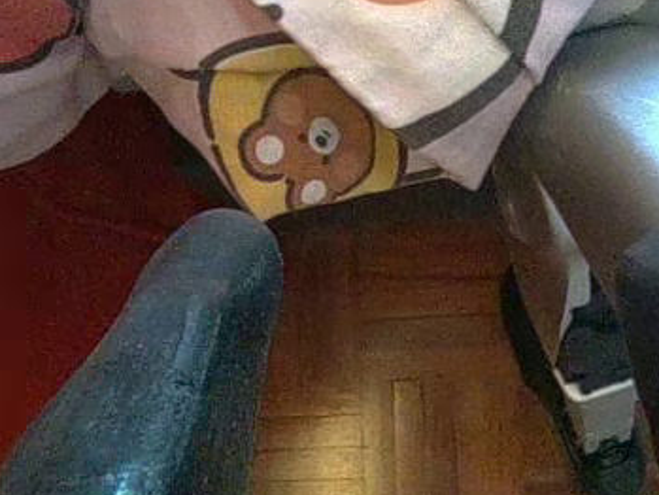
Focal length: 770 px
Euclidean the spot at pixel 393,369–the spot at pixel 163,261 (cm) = 55.6
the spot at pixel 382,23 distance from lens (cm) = 21.7
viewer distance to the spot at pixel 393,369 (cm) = 63.0
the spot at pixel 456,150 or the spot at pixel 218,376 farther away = spot at pixel 456,150
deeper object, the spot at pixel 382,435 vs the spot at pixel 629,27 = spot at pixel 382,435
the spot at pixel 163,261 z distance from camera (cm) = 8.7
